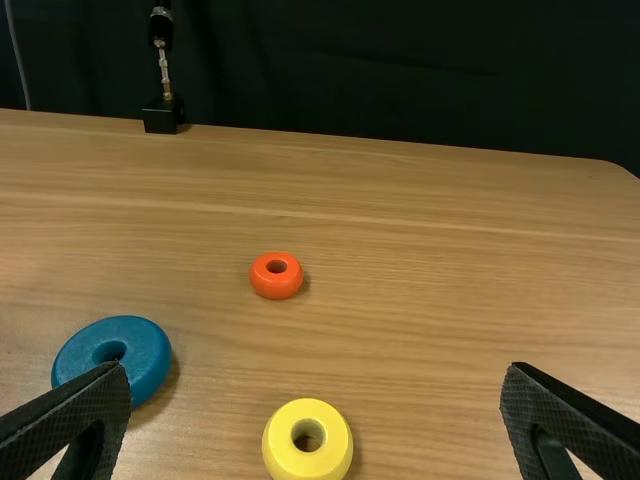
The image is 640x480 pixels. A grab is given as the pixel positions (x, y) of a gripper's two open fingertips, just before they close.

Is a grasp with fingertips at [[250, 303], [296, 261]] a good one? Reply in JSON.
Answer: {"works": true}

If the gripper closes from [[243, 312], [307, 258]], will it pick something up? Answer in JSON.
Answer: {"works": true}

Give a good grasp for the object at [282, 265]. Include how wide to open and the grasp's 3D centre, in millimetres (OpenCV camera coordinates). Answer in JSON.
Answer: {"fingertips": [[237, 281], [314, 282]], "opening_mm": 64, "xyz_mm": [-31, 34, 324]}

